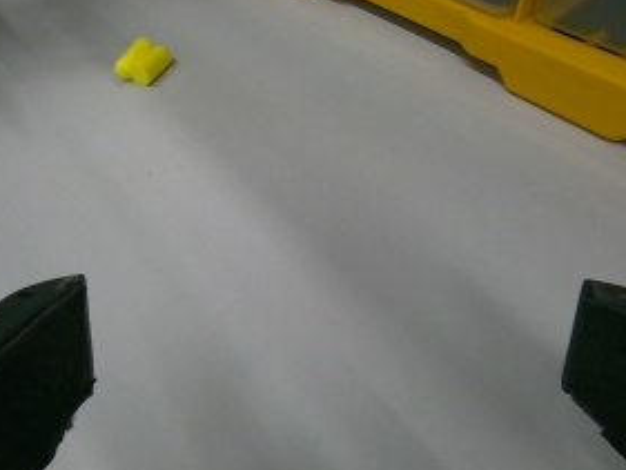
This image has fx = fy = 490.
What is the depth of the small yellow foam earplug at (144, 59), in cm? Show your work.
True size ≈ 2.6 cm
Endpoints: (125, 79), (159, 45)
Size in pixels = √((159 − 125)² + (79 − 45)²) = 48 px
Depth = focal length × true size ÷ size in pixels = 490 × 2.6 ÷ 48 = 26.5 cm
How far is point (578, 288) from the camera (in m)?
0.152
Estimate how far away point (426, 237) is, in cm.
17.1
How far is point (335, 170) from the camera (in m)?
0.196
